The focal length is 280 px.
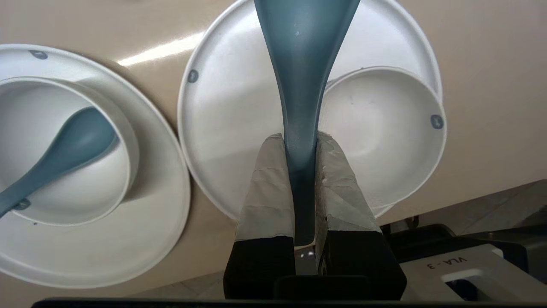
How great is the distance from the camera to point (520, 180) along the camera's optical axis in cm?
30.6

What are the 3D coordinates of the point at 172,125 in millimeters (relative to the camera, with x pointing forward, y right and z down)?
(259, -94, -29)

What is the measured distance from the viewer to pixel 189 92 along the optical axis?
0.24 m

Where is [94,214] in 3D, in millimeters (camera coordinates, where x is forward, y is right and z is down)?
(226, -147, 47)

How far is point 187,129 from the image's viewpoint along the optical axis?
9.92 inches

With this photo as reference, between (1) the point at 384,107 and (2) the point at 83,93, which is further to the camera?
(1) the point at 384,107

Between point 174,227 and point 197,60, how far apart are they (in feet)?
0.55

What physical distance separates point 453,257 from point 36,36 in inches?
20.77

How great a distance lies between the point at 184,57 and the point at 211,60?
2.7 cm

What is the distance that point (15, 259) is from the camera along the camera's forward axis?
285 mm

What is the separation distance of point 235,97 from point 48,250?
0.829ft

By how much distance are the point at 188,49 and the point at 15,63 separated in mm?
144

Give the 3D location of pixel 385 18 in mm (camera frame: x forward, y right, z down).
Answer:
(233, 94, -117)

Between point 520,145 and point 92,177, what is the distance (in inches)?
17.13

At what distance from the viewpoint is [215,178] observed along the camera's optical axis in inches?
10.65

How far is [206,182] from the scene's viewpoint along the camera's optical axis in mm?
268

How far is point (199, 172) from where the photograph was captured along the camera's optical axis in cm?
26.3

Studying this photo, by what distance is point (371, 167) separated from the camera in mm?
266

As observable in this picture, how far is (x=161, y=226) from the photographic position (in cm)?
28.5

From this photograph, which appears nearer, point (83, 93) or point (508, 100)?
point (83, 93)

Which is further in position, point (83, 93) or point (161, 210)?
point (161, 210)
